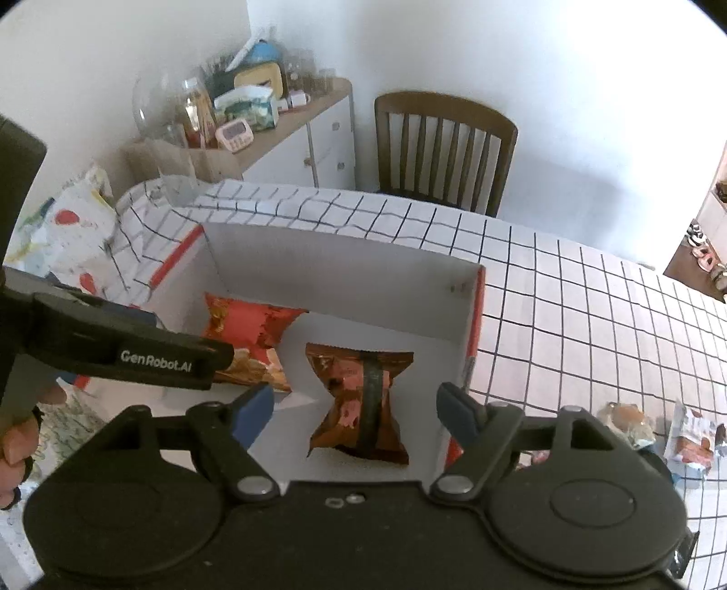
- From this vantage point, how far off is the point at x=180, y=125 in mm?
- 452 mm
- distance from camera to the point at x=531, y=165 in mm?
- 869 mm
- Need the farther of the point at x=433, y=442 and the point at x=312, y=53 from the camera.
- the point at x=312, y=53
- please estimate depth for the point at x=138, y=419
Use mm.
- 74 mm
- I'm wondering how far the point at x=482, y=234 is from the point at x=531, y=165. Use mm.
- 673 mm
